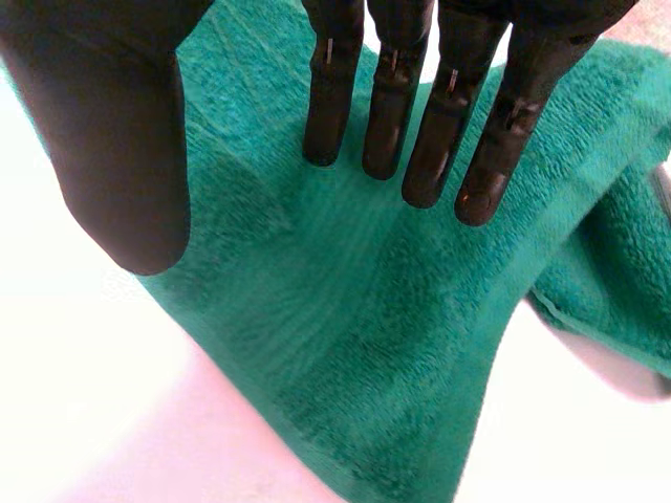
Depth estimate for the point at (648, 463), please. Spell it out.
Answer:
seventeen centimetres
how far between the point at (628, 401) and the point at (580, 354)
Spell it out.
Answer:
three centimetres
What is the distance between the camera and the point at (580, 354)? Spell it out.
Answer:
nineteen centimetres
